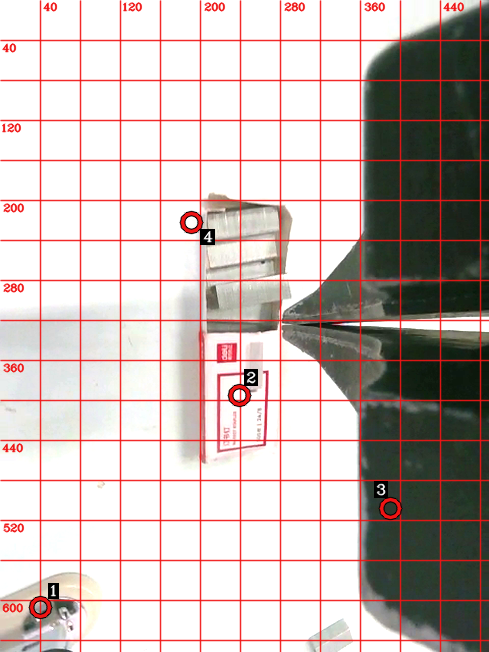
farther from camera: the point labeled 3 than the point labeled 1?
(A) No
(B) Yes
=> A
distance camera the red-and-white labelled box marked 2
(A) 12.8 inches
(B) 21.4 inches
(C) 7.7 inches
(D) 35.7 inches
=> C
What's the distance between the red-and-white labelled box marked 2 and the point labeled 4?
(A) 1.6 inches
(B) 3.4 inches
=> B
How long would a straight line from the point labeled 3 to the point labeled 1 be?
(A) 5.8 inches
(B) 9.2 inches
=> B
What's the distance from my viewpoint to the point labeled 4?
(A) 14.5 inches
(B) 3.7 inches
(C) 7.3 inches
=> C
